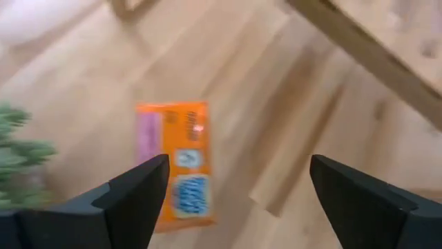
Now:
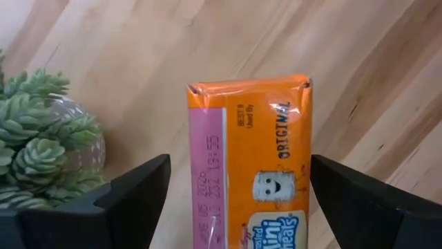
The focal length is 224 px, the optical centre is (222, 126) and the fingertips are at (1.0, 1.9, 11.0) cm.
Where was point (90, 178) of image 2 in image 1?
[35, 194]
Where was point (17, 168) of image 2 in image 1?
out of view
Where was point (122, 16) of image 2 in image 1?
[75, 78]
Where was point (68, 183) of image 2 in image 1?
[17, 195]
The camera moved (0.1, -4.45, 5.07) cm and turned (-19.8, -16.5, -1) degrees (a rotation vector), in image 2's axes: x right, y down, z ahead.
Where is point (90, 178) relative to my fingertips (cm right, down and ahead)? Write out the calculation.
Match in image 1: (35, 194)
Lens distortion: small
Corrected for the turn = (35, 194) rotated by (19.8, 16.5, 1) degrees = (129, 108)
Shift in y = 108 − 178 = -70 px
Pixels from centre = 108 − 126 = -18 px
Depth = (focal length × move down − pixels from centre × move ahead) ÷ shift = (224 × (-4.45) − (-18) × 5.07) ÷ (-70) = (-996.8 − (-91.26)) ÷ (-70) = -905.54 ÷ (-70) = 12.9 cm
Right of the camera = (x − centre x) × depth ÷ focal length = (90 − 222) × 12.9 ÷ 224 = -7.6 cm
Down from the camera = (y − centre y) × depth ÷ focal length = (178 − 126) × 12.9 ÷ 224 = 3.0 cm
From the fingertips = (right, down, depth) − fingertips = (-7.6, 3.0, 12.9) − (1.0, 1.9, 11.0) = (-8.6, 1.1, 1.9) cm
Between the fingers? no
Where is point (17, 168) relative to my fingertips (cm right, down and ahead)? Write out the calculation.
Match in image 1: out of view, so can't triangulate
Depth ≈ 9.5 cm
Right of the camera = (x − centre x) × depth ÷ focal length = (17 − 222) × 9.5 ÷ 224 = -8.7 cm
Down from the camera = (y − centre y) × depth ÷ focal length = (168 − 126) × 9.5 ÷ 224 = 1.8 cm
From the fingertips = (right, down, depth) − fingertips = (-8.7, 1.8, 9.5) − (1.0, 1.9, 11.0) = (-9.7, -0.1, -1.5) cm
Between the fingers? no
